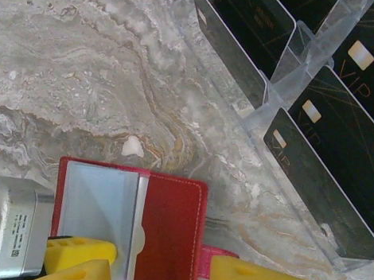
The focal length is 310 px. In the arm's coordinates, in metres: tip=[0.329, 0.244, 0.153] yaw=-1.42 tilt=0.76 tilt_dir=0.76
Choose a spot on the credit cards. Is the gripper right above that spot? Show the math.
Credit cards: at (347, 162)
Where the gripper would land: (253, 233)
Gap right in the picture ≈ 0.056 m
Gap up in the picture ≈ 0.039 m
Picture right, in the arm's axes = (cos(yaw), sin(yaw)) = (cos(-1.42), sin(-1.42)) = (0.150, -0.989)
Picture up, in the arm's axes = (-sin(yaw), cos(yaw)) = (0.989, 0.150)
Move = gap right × picture right + gap up × picture up = 0.056 × (0.150, -0.989) + 0.039 × (0.989, 0.150) = (0.047, -0.050) m
Goal = tip + move = (0.329, 0.244) + (0.047, -0.050) = (0.376, 0.194) m
Length of the move = √(0.047² + (-0.050)²) = 0.069 m
Lined up (within 0.02 m)? 0.069 ≥ 0.02, so no
